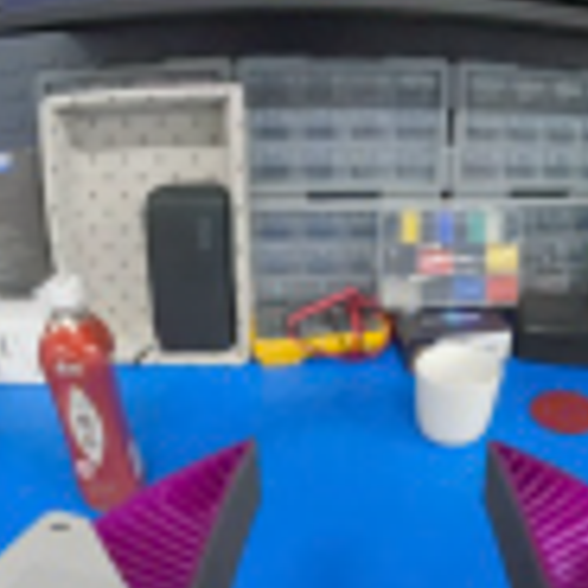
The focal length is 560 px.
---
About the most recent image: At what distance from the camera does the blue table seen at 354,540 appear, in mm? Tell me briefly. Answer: It's 449 millimetres away.
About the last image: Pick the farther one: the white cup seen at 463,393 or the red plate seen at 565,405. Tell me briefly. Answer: That would be the red plate.
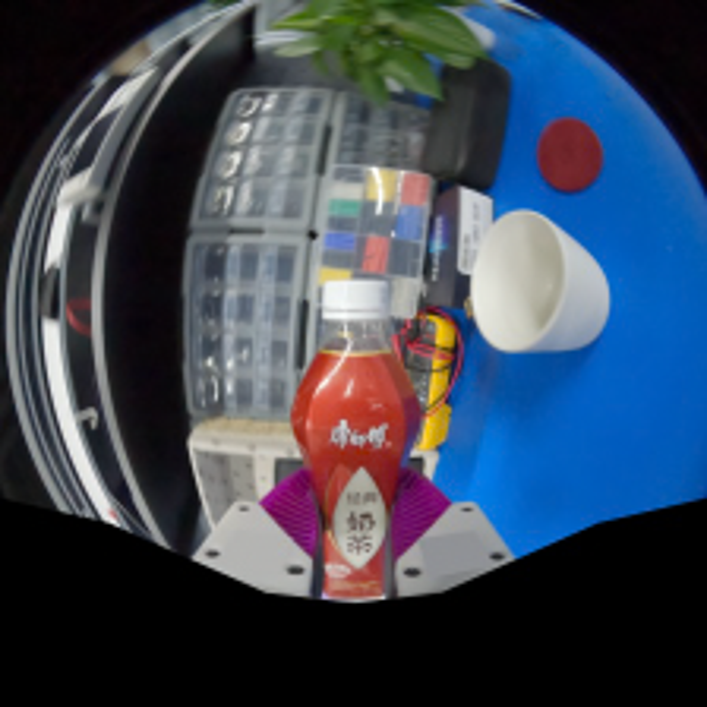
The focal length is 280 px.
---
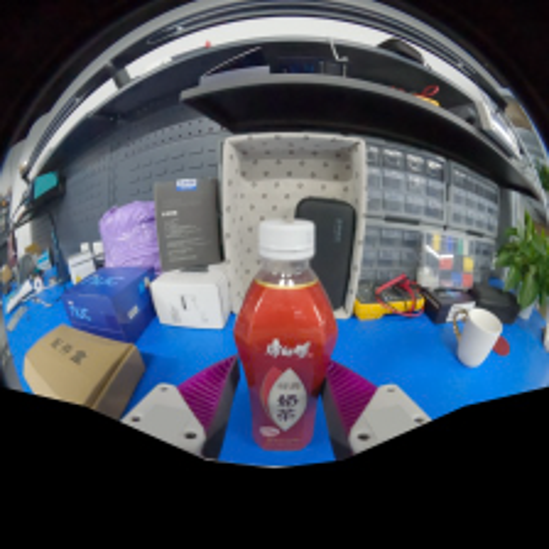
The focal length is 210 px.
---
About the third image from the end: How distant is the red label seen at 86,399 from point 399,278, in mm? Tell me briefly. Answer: Looks like 447 millimetres.
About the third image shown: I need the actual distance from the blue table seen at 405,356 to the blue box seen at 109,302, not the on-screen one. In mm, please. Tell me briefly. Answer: About 519 millimetres apart.
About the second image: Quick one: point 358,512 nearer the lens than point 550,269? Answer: Yes
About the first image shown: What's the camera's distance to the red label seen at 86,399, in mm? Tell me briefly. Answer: Around 431 millimetres.
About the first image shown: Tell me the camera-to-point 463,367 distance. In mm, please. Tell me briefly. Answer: It's about 586 millimetres away.
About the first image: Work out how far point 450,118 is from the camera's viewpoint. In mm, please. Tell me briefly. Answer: The camera is 707 millimetres from point 450,118.
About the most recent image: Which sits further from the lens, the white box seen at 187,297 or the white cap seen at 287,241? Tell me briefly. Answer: That's the white box.
